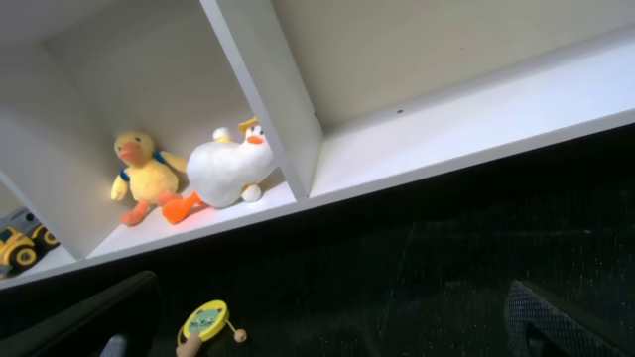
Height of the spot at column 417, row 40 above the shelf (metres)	0.072
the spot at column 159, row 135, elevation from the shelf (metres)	0.087
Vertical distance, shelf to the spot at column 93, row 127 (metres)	0.132
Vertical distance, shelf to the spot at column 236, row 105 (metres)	0.086
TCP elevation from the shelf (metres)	0.081
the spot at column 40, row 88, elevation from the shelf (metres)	0.200
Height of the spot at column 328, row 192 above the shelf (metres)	0.000
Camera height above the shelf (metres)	0.151
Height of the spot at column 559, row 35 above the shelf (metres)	0.016
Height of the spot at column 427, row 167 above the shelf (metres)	0.000
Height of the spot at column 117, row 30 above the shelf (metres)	0.224
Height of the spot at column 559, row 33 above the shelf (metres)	0.019
